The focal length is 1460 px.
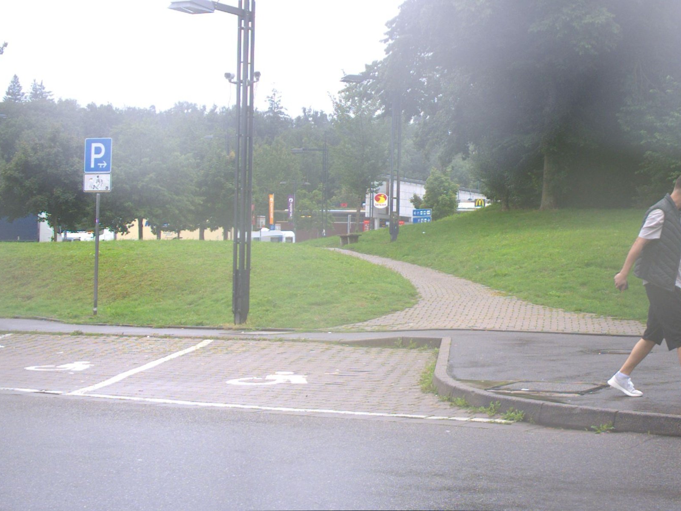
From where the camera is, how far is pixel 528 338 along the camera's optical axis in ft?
62.1

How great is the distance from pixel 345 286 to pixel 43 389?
1151cm

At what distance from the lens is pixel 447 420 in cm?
1222

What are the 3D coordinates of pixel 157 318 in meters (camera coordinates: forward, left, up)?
(24.60, 3.08, -1.05)

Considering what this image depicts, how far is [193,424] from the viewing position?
1224cm

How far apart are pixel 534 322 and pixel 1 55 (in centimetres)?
3750

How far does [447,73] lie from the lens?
5487cm

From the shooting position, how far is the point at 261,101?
23.3 m

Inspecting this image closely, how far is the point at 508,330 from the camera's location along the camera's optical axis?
20365 millimetres

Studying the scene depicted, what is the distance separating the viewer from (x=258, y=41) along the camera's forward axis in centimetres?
2321

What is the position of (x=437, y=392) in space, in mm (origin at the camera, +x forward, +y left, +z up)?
(14287, -949, -1334)

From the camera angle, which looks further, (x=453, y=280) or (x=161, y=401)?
(x=453, y=280)

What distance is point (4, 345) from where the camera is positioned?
69.0 ft

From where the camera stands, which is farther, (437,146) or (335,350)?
(437,146)

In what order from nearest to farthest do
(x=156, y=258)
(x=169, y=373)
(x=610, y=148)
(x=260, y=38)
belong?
1. (x=169, y=373)
2. (x=260, y=38)
3. (x=156, y=258)
4. (x=610, y=148)

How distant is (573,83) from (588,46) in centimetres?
283

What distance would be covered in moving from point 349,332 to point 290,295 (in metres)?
4.24

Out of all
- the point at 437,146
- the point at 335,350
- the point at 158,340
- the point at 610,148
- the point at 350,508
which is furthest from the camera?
the point at 437,146

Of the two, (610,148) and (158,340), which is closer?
(158,340)

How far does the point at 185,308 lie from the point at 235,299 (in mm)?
902

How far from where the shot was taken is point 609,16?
40.4m

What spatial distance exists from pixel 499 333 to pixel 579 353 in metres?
2.81

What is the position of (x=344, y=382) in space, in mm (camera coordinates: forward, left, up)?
(15651, -39, -1352)
